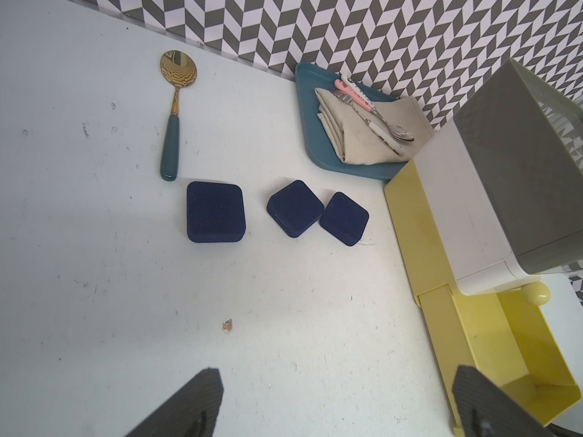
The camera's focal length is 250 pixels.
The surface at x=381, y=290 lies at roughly 32.3 cm from the camera.
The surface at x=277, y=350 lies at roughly 25.1 cm from the camera.
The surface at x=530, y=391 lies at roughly 31.7 cm from the camera.
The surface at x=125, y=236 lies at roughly 26.1 cm from the camera.
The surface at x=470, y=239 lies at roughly 25.5 cm from the camera.
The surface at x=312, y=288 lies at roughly 29.4 cm from the camera.
